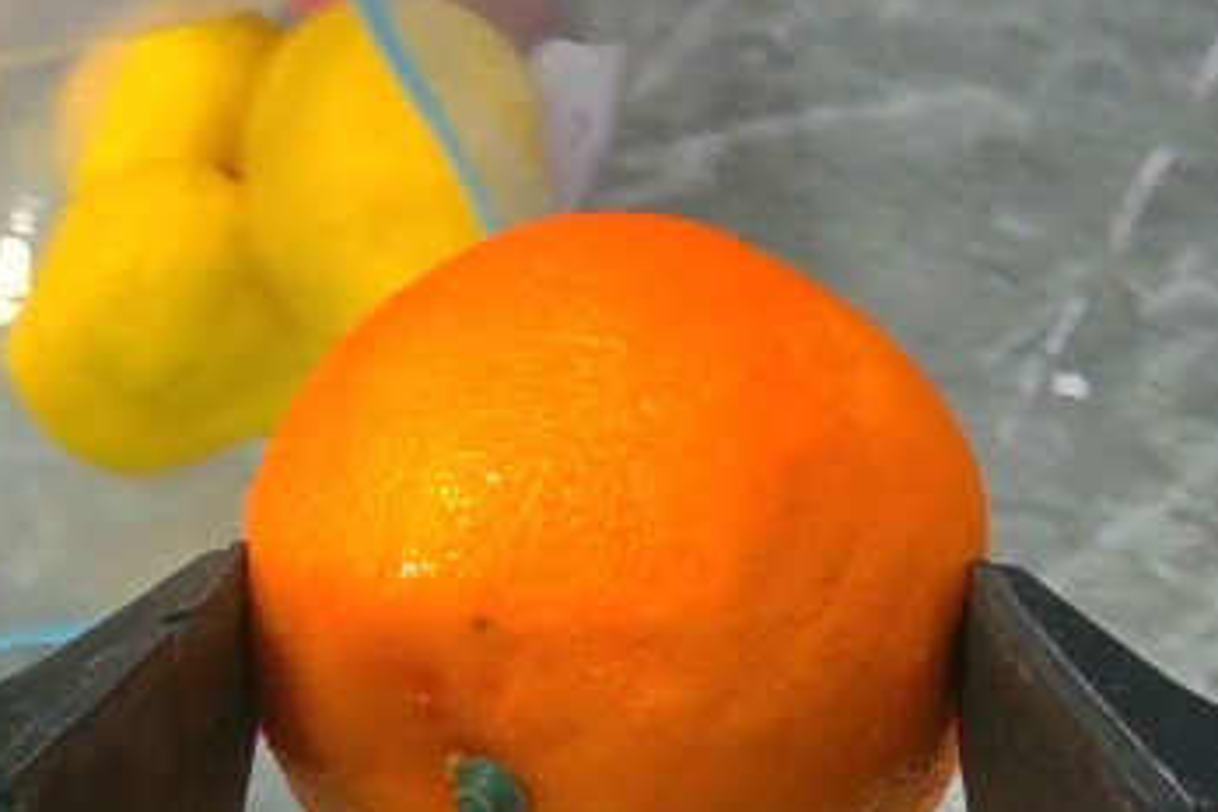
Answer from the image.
How far into the scene is the lemon located at 155,341, counting from the camera? [meters] No need to be exact.

Approximately 0.33 meters

Judging by the image, how wide do you think the lemon located at 155,341 is? [meters] No need to be exact.

Approximately 0.06 meters

What distance is the orange located at 617,512 from the camera at? [meters] No need to be exact.

Approximately 0.13 meters

Say how far the lemon located at 155,341 is from the orange located at 617,512. [meters] No need to be exact.

Approximately 0.23 meters

